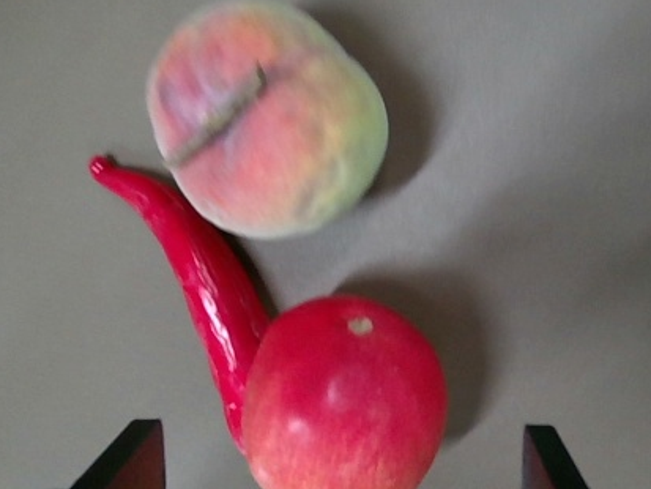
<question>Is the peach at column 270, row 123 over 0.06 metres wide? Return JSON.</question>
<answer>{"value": true}</answer>
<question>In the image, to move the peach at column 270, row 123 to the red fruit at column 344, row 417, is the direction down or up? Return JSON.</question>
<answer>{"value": "down"}</answer>
